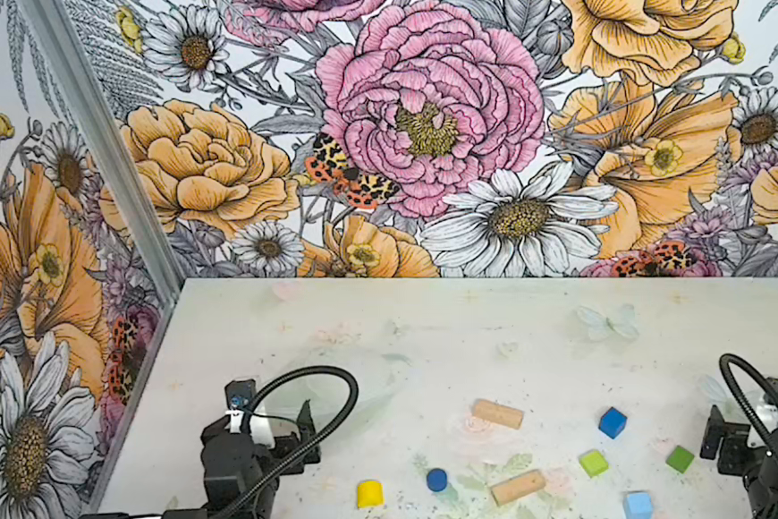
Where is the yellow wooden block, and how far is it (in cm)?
(369, 493), 96.0 cm
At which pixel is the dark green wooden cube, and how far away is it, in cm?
(680, 457), 100.9 cm
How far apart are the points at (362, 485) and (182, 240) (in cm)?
56.3
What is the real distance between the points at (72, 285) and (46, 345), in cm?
10.6
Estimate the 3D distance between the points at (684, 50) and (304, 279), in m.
0.738
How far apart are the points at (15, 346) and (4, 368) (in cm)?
3.2
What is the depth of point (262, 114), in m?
1.007
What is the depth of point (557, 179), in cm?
110.3
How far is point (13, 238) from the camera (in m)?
0.834
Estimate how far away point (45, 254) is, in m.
0.892
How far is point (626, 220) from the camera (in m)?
1.171
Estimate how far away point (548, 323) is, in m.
1.179
